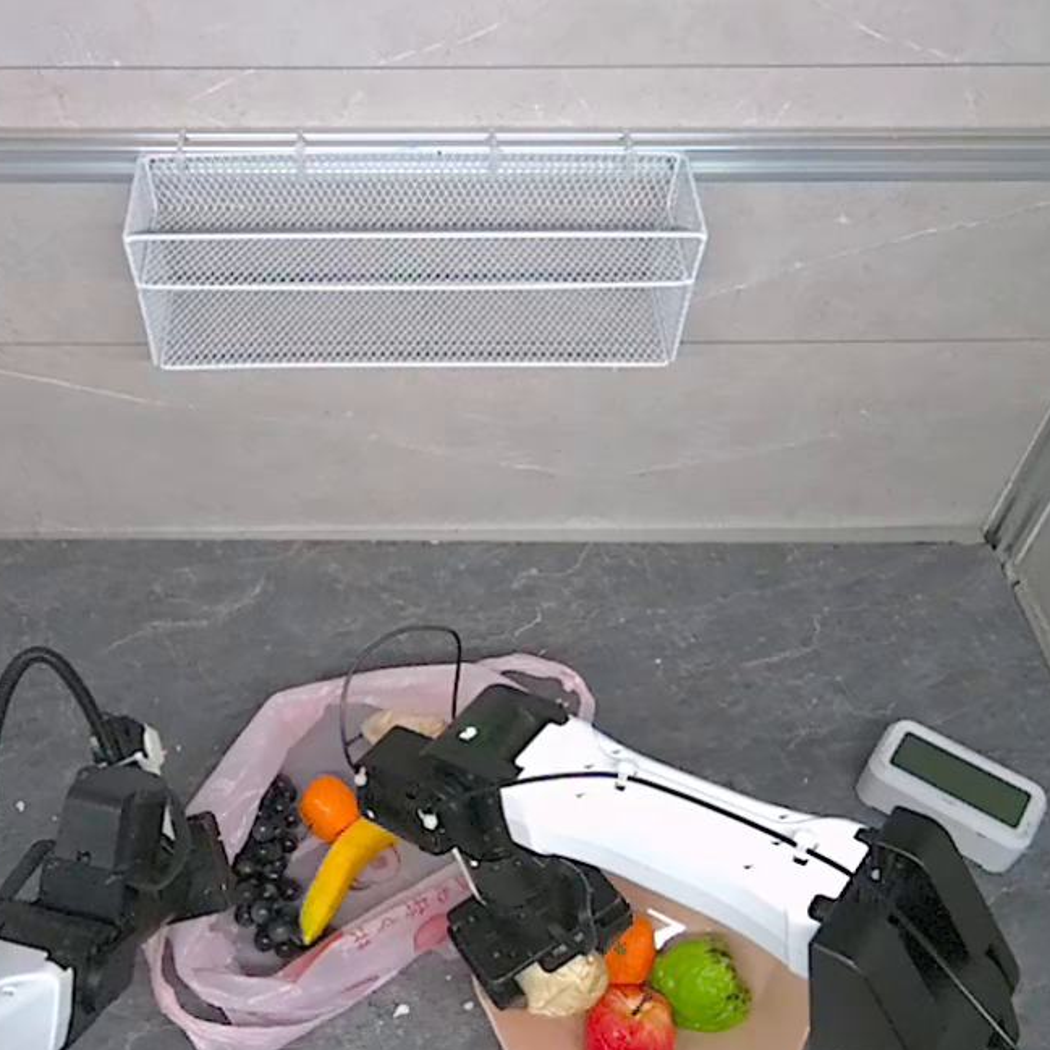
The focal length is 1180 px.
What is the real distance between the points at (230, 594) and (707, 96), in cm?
62.0
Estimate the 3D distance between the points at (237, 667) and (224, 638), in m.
0.041
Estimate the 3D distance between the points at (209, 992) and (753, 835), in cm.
43.7
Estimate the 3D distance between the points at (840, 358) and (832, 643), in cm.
27.1
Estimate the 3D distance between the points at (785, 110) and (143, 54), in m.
0.499
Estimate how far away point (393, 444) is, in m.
1.184
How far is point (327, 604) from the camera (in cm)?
119.2
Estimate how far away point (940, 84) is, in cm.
91.3
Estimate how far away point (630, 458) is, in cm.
120.5
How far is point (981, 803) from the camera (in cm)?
97.8
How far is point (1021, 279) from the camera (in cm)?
104.1
